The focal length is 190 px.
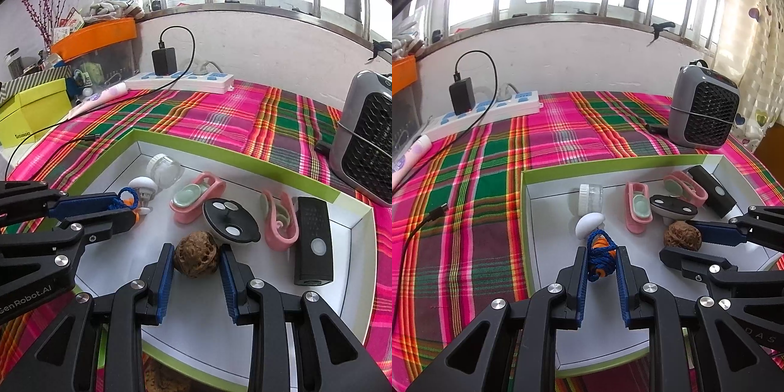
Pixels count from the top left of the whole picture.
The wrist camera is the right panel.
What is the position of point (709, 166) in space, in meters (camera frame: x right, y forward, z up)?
(0.155, 0.201, 0.040)

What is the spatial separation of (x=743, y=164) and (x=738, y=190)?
0.14 meters

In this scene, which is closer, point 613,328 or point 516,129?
point 613,328

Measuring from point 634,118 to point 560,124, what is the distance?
136mm

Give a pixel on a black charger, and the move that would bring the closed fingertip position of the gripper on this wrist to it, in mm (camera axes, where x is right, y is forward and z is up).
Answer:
(463, 96), offset (-242, 120, 226)

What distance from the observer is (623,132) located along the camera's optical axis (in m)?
0.27

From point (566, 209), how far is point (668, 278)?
104 mm

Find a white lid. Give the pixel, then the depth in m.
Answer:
[590,198], 0.142 m

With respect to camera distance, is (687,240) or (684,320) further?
(687,240)

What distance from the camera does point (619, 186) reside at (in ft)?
0.61

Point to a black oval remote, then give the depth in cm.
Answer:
[673, 207], 14.6 cm

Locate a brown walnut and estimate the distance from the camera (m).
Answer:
(682, 239), 0.125 m

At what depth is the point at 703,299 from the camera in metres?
0.06

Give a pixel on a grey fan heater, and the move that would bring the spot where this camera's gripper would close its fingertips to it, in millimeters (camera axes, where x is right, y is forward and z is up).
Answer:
[703,111], offset (151, 76, 163)

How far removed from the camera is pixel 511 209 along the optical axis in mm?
163

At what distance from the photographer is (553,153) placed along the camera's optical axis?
0.725 feet

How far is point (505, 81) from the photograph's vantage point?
1.257ft

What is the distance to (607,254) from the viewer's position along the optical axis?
114 millimetres

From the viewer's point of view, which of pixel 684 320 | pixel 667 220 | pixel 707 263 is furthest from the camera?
pixel 667 220

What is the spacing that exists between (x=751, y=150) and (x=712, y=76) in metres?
0.72

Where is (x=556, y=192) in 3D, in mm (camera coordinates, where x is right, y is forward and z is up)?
(-29, 171, 3)

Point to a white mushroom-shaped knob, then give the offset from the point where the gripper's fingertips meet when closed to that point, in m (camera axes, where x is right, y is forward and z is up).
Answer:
[588, 225], offset (-0.008, 0.001, 0.021)

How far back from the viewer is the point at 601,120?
0.975ft
